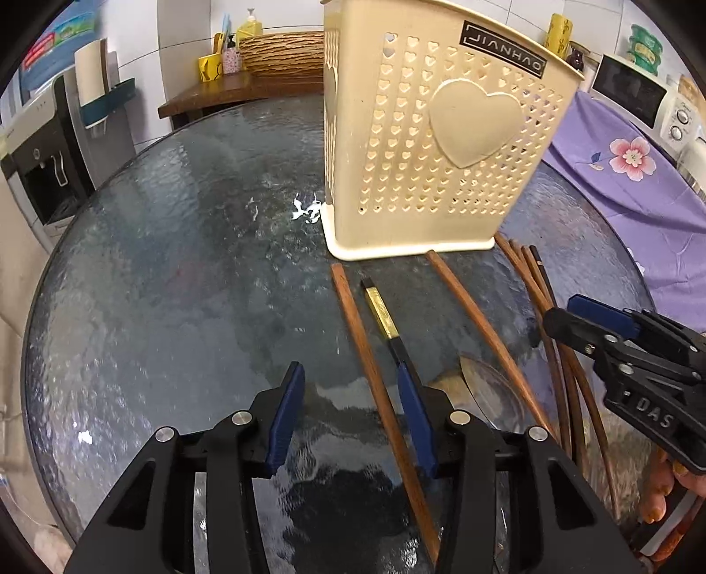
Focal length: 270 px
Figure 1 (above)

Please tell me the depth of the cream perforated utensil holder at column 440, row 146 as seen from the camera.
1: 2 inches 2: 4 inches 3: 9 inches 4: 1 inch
2
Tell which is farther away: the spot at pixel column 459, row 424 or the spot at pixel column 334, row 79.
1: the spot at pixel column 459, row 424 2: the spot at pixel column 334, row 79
2
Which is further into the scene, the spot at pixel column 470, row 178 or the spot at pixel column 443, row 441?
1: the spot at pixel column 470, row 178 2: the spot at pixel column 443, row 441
1
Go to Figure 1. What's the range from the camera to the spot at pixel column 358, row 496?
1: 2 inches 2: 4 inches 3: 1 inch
2
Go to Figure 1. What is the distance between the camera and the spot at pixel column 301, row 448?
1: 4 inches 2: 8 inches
1
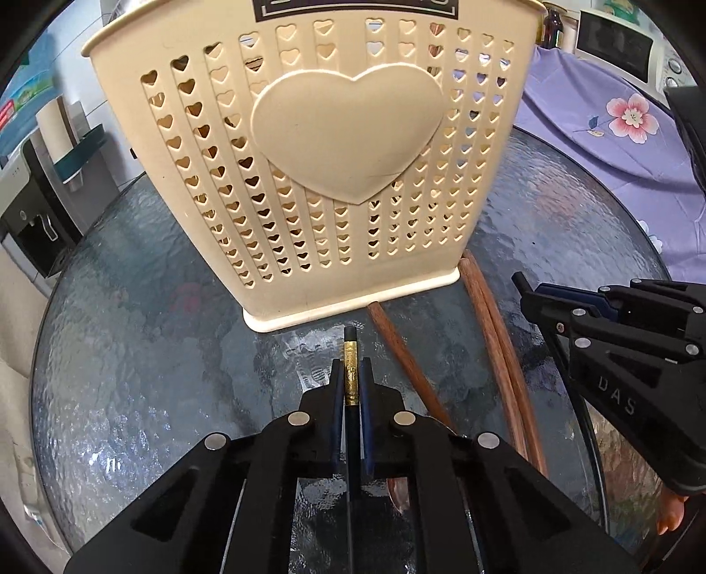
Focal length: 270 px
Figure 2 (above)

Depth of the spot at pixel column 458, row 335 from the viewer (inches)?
5 inches
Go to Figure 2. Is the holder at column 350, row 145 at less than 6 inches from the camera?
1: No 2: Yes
2
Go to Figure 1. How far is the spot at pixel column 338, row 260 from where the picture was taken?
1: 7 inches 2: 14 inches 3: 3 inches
1
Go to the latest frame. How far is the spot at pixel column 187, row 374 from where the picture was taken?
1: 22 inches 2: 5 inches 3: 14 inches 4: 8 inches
2
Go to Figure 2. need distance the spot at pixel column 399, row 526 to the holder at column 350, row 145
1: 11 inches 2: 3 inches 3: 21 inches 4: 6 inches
4
